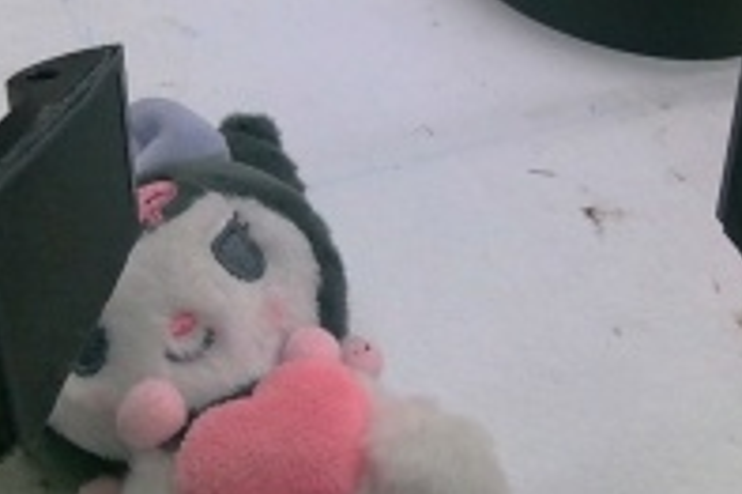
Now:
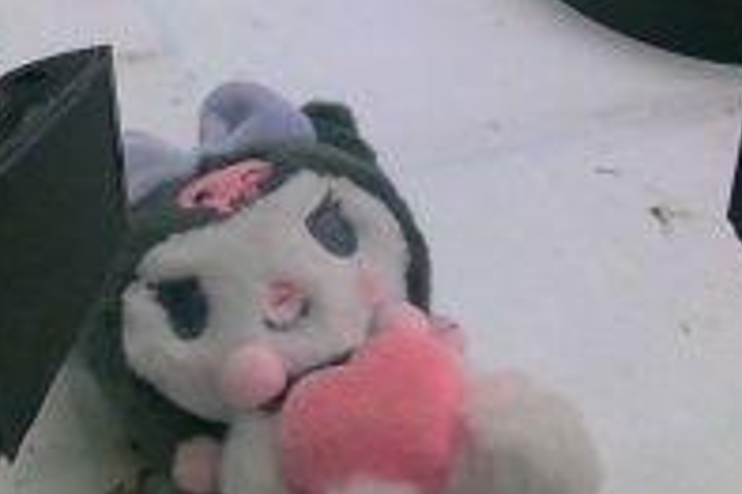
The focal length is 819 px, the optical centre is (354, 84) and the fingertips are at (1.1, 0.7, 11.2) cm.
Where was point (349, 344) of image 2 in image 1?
[255, 373]
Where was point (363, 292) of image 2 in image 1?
[271, 317]
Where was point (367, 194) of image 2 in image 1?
[276, 214]
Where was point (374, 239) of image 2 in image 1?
[283, 262]
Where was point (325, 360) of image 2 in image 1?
[230, 391]
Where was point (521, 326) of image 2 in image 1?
[451, 337]
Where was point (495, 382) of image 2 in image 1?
[401, 410]
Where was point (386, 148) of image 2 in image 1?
[311, 160]
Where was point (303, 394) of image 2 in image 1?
[201, 431]
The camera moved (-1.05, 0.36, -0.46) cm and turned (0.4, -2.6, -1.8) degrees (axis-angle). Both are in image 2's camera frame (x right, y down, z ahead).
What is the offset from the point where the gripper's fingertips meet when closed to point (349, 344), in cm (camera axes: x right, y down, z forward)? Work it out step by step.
Same point in image 1: (255, 373)
Lens distortion: small
With the camera's turn undone = (255, 373) rotated by (-0.4, 2.6, 1.8) degrees = (283, 375)
Disparity in x = 283 − 349 = -66 px
Pixels from centre = 283 − 354 = -71 px
Depth = (focal length × move right − pixels from centre × move ahead) ÷ disparity = (819 × (-1.05) − (-71) × (-0.46)) ÷ (-66) = (-859.95 − 32.66) ÷ (-66) = -892.61 ÷ (-66) = 13.5 cm
Right of the camera = (x − centre x) × depth ÷ focal length = (349 − 354) × 13.5 ÷ 819 = -0.1 cm
Down from the camera = (y − centre y) × depth ÷ focal length = (344 − 84) × 13.5 ÷ 819 = 4.3 cm
Offset = (right, down, depth) − fingertips = (-0.1, 4.3, 13.5) − (1.1, 0.7, 11.2) = (-1.2, 3.6, 2.3) cm
Would closing now pinch that exact spot? no
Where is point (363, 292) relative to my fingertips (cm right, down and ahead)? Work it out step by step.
Same point in image 1: (271, 317)
Lens distortion: small
With the camera's turn undone = (271, 317) rotated by (-0.4, 2.6, 1.8) degrees = (301, 320)
Disparity in x = 301 − 363 = -62 px
Pixels from centre = 301 − 354 = -53 px
Depth = (focal length × move right − pixels from centre × move ahead) ÷ disparity = (819 × (-1.05) − (-53) × (-0.46)) ÷ (-62) = (-859.95 − 24.38) ÷ (-62) = -884.33 ÷ (-62) = 14.3 cm
Right of the camera = (x − centre x) × depth ÷ focal length = (363 − 354) × 14.3 ÷ 819 = 0.2 cm
Down from the camera = (y − centre y) × depth ÷ focal length = (292 − 84) × 14.3 ÷ 819 = 3.6 cm
Offset = (right, down, depth) − fingertips = (0.2, 3.6, 14.3) − (1.1, 0.7, 11.2) = (-0.9, 2.9, 3.1) cm
Would closing now pinch that exact spot? no
